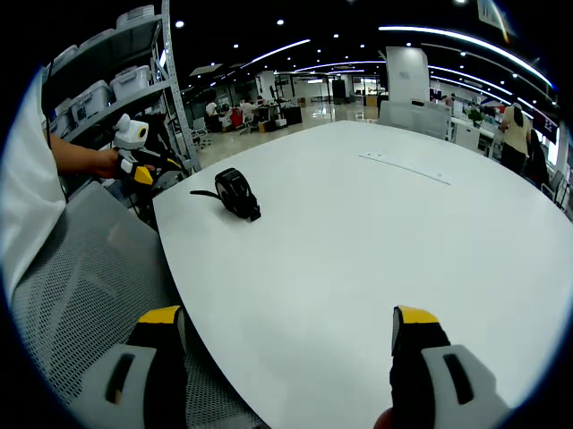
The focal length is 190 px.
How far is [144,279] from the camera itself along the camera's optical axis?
0.708ft

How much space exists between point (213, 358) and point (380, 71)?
23.286 ft

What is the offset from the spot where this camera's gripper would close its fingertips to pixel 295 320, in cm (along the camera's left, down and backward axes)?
(-0.1, 4.8, -6.4)

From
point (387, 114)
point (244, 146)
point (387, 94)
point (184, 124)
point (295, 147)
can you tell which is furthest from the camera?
point (387, 94)

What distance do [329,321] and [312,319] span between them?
0.74 inches

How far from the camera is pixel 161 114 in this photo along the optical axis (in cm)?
87.6

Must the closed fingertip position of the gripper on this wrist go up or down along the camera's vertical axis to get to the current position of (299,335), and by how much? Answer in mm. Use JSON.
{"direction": "down", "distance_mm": 59}

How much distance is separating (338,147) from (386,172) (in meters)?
0.24

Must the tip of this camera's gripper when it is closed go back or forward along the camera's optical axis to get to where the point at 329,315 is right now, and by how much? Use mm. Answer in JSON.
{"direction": "forward", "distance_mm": 62}

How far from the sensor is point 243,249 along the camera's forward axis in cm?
28.7

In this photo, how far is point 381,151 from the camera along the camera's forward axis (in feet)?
1.81

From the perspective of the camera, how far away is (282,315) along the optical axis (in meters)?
0.20

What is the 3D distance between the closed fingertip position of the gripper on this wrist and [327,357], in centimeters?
8.4

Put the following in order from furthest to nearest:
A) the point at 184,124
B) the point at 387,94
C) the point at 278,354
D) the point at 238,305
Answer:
the point at 387,94
the point at 184,124
the point at 238,305
the point at 278,354

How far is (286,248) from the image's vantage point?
277mm

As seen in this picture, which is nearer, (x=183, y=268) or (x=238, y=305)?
(x=238, y=305)

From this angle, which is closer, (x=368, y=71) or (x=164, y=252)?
(x=164, y=252)

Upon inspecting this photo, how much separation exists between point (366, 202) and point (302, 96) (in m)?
6.53

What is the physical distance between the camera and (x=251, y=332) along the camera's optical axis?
0.18m

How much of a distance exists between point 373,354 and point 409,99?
6.17 m

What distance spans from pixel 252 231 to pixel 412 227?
0.27 m

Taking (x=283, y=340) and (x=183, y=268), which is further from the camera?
(x=183, y=268)

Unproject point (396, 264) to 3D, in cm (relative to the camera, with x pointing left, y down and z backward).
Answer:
(-14.3, 5.8, -22.3)

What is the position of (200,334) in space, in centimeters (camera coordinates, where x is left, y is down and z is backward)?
(10.9, 13.7, -18.0)

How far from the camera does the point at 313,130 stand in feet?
2.85

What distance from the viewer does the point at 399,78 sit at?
3.63 m

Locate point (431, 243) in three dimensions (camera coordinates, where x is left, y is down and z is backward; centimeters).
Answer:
(-22.1, 3.5, -23.5)
